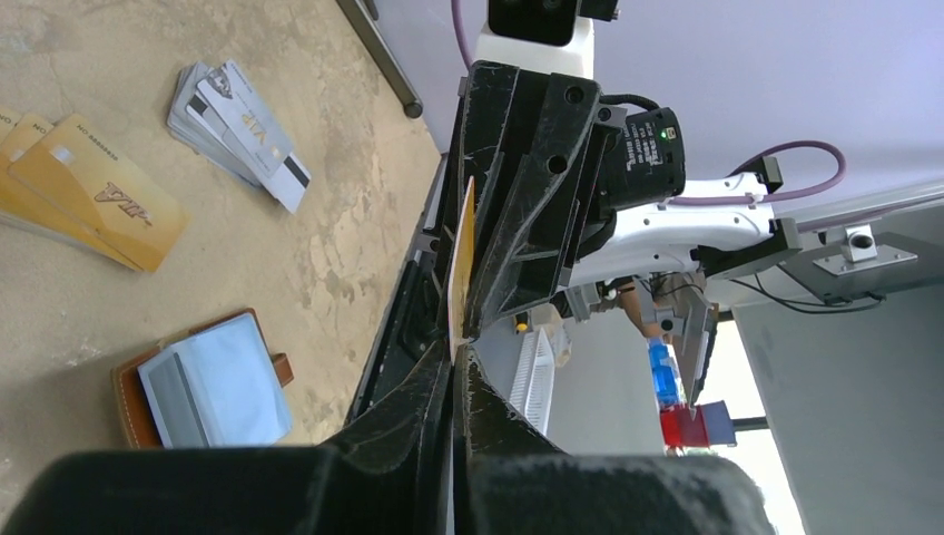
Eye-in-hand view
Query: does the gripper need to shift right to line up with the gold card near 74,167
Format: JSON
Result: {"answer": false}
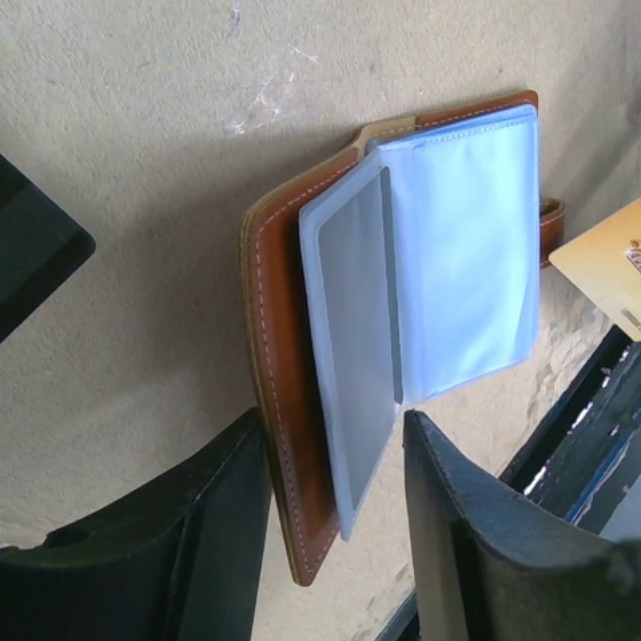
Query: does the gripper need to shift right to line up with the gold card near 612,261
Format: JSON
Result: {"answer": true}
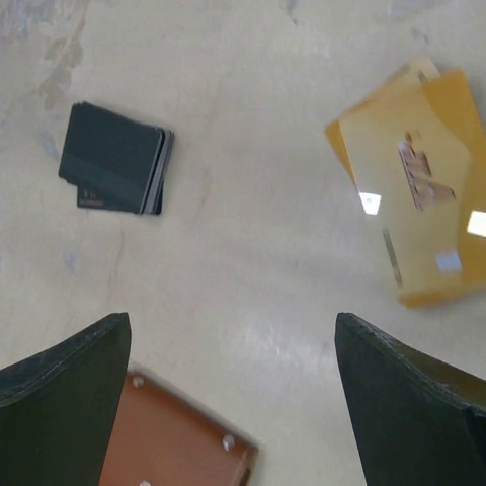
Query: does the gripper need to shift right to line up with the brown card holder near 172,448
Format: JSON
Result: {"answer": false}
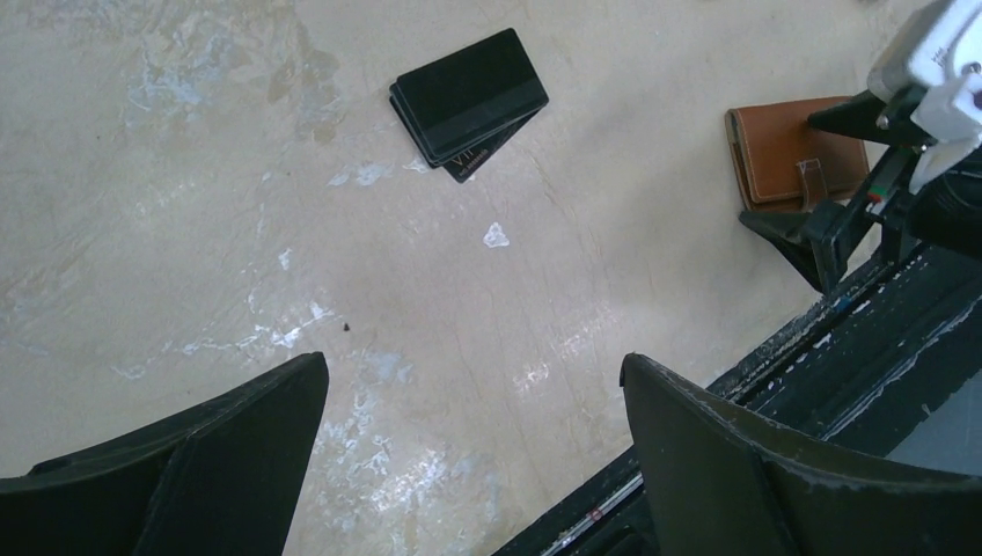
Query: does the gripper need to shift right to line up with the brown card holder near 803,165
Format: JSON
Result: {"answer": true}
